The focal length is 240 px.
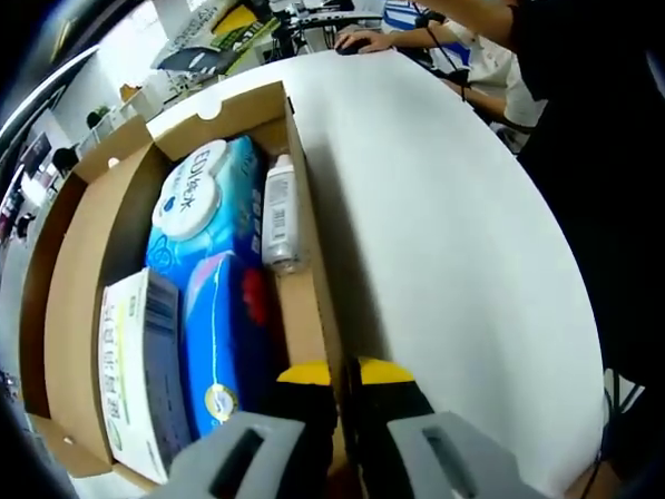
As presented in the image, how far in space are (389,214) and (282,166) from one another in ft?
0.34

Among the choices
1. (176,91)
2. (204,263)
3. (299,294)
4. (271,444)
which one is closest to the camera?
(271,444)

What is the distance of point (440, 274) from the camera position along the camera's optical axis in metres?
0.16

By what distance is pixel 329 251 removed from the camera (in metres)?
0.19

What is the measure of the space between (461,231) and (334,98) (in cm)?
27.7

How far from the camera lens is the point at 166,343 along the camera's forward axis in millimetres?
94

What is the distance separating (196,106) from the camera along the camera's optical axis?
43.5 cm

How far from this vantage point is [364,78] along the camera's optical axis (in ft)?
1.11

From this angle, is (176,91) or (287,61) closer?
(287,61)

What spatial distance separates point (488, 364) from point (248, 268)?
0.18 meters

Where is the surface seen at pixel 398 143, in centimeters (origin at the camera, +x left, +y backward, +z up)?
(-7.3, -23.8, 12.1)

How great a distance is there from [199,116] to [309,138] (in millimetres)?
134

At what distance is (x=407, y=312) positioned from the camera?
0.15 metres

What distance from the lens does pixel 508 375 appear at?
4.60 inches

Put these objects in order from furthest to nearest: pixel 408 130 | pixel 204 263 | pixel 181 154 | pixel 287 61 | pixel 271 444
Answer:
pixel 287 61 → pixel 408 130 → pixel 181 154 → pixel 204 263 → pixel 271 444

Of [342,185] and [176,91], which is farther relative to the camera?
[176,91]

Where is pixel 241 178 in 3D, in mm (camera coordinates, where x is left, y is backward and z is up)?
(75, -176, 58)

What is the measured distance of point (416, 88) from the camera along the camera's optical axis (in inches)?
11.95

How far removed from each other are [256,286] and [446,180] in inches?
7.67

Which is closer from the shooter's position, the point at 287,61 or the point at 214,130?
the point at 214,130

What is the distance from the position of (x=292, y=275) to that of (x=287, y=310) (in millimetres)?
26

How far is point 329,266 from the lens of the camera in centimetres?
18.1

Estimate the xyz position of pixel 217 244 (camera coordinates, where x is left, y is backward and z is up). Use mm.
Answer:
(76, -143, 4)
